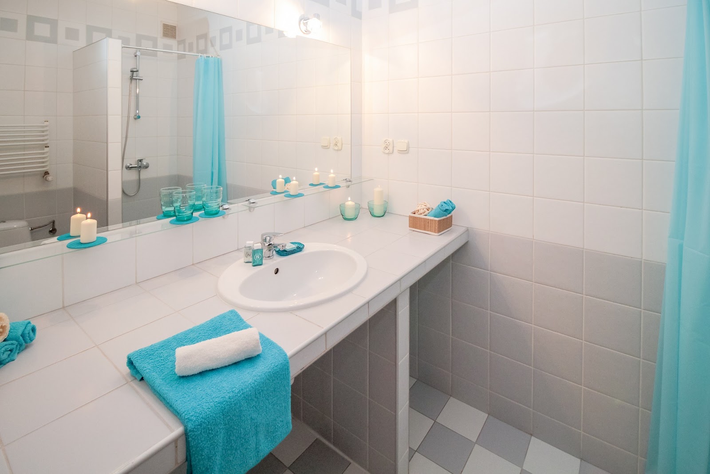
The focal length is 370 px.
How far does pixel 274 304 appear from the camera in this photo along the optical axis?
3.62 feet

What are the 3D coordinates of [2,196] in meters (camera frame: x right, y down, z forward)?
(-0.91, -0.10, 0.96)

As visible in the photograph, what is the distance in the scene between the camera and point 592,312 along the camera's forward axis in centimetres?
157

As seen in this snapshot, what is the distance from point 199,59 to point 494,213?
1.40 metres

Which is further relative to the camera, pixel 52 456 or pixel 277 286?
pixel 277 286

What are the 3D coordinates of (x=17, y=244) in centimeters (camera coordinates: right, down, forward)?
(-92, 2, 102)

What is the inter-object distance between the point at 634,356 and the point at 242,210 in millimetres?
1709

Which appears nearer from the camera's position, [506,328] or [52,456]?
[52,456]

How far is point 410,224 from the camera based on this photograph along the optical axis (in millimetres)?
1819

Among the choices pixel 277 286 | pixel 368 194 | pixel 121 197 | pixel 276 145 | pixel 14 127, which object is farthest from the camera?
pixel 368 194

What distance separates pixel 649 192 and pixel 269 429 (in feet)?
4.95

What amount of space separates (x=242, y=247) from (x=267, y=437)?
93 cm

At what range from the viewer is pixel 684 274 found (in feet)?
4.01

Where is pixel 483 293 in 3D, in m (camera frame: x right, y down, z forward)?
(0.64, 0.28, 1.87)

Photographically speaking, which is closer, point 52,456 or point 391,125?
point 52,456

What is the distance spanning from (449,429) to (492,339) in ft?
1.62

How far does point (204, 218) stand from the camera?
144cm

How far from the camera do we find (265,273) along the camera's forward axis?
54.6 inches

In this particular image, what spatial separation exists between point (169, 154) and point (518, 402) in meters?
1.90

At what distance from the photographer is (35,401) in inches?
28.9

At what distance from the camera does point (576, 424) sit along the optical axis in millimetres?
1669

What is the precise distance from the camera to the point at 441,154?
1878mm

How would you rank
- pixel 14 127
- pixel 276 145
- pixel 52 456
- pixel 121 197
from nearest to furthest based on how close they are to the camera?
1. pixel 52 456
2. pixel 14 127
3. pixel 121 197
4. pixel 276 145
